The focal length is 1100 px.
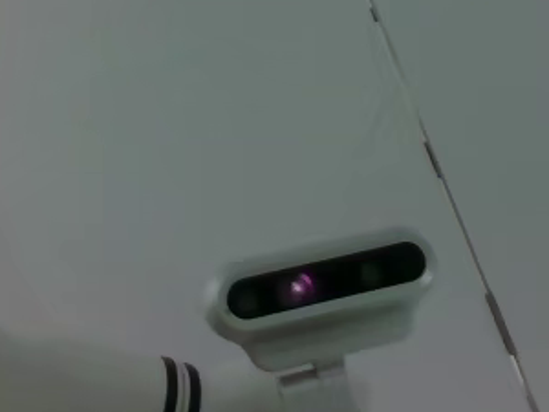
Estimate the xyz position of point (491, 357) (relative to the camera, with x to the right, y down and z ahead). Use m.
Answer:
(0.152, 0.106, 0.783)

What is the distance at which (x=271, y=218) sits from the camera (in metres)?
0.78

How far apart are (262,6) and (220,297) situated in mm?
391

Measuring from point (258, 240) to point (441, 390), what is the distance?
0.542 feet

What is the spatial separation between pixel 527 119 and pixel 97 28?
1.018 feet

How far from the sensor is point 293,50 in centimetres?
77.6

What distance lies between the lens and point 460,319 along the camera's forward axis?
78.3 centimetres

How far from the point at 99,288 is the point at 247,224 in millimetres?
113

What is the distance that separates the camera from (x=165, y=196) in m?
0.79

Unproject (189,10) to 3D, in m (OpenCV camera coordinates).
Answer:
(-0.060, -0.138, 0.777)

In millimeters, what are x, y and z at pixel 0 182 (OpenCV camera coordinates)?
(-192, -17, 788)

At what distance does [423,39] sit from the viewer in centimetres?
77.3

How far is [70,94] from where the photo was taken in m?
0.78

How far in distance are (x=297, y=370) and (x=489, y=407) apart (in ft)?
1.18

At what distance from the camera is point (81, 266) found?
31.09 inches

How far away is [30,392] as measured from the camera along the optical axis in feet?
1.50

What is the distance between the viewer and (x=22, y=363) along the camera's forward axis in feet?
1.50

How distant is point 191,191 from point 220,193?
0.02m
